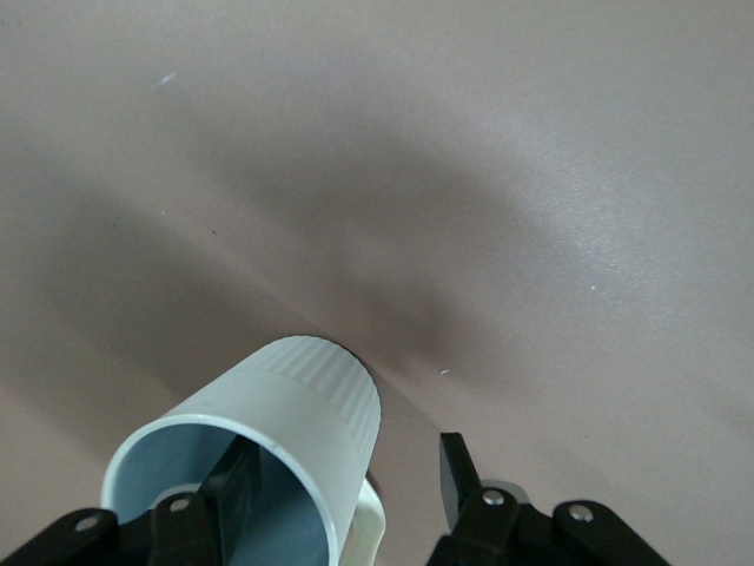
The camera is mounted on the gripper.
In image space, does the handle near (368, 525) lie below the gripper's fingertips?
yes

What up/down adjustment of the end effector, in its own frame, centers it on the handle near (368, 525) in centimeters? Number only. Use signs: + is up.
-7.3

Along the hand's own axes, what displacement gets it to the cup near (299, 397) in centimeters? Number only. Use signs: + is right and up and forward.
-1.8, 1.9, 0.1

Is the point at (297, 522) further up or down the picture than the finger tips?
down

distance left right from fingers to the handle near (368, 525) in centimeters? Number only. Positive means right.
0.5

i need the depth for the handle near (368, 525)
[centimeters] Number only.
23.6

